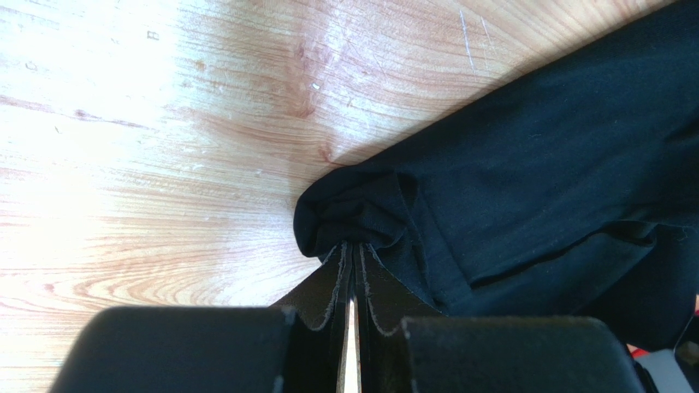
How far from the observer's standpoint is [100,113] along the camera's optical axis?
10.5cm

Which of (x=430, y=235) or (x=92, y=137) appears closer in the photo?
(x=92, y=137)

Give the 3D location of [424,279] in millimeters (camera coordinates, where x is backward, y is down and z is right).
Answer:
(-193, 44, 38)

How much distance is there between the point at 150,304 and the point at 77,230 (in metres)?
0.06

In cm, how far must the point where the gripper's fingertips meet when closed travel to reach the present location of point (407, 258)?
3.7

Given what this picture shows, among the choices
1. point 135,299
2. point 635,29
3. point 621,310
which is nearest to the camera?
point 635,29

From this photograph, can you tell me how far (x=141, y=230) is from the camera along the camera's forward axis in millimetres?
135

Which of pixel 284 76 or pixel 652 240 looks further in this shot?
pixel 652 240

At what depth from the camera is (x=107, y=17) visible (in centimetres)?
9.1

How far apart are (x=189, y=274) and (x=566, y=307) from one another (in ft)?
0.83

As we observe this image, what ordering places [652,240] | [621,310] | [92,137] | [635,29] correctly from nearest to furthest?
[92,137] → [635,29] → [652,240] → [621,310]

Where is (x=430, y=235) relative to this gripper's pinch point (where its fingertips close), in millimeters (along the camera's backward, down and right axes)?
(-26, -1, 38)

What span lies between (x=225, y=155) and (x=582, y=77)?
14.1 cm

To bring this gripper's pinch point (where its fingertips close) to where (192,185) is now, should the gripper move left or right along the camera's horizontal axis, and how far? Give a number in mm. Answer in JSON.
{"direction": "left", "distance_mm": 58}

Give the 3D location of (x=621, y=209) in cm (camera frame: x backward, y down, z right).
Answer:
(-20.8, 0.6, 15.8)

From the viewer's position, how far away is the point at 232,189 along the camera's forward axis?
0.440 ft

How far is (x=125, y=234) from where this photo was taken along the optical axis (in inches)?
5.28

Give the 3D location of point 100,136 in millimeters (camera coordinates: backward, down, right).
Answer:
(-109, -20, -79)

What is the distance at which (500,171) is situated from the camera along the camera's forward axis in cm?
16.3

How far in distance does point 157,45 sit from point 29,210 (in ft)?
0.25

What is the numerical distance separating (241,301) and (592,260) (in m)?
0.21

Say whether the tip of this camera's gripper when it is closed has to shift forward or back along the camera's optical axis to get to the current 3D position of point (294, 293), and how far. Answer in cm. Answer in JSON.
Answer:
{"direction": "back", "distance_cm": 6.3}

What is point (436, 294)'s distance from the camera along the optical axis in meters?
0.21

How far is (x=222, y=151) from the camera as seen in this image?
0.404ft

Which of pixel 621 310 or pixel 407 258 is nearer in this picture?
pixel 407 258

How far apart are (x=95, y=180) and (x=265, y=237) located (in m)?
0.06

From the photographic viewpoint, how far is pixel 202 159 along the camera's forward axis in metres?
0.12
